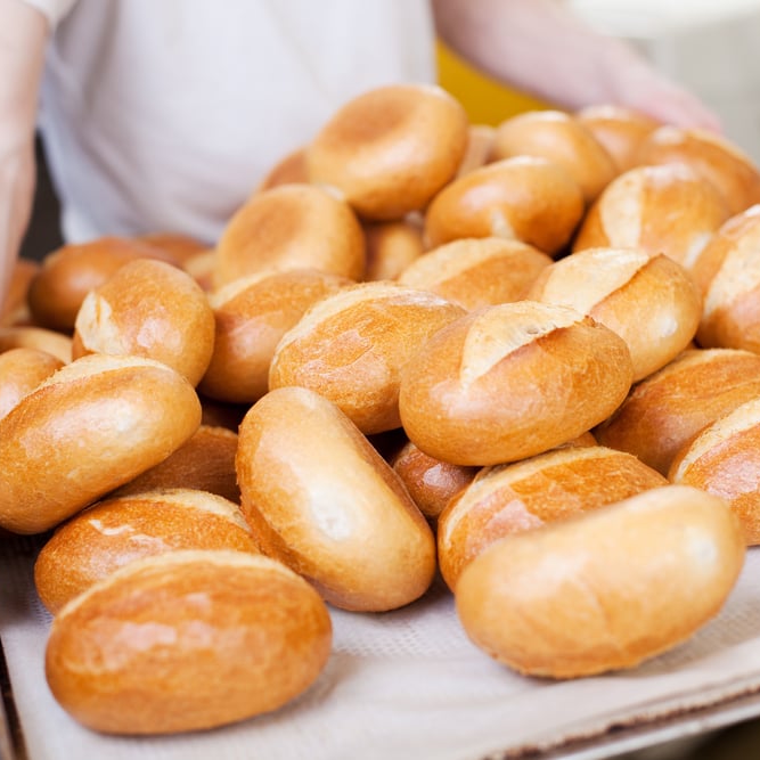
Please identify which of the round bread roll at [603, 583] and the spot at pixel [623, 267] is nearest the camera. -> the round bread roll at [603, 583]
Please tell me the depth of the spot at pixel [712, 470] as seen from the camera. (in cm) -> 74.1 cm
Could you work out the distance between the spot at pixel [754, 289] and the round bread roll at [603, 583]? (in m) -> 0.283 m
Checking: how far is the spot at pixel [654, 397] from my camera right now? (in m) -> 0.809 m
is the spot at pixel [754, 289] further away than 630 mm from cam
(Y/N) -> Y
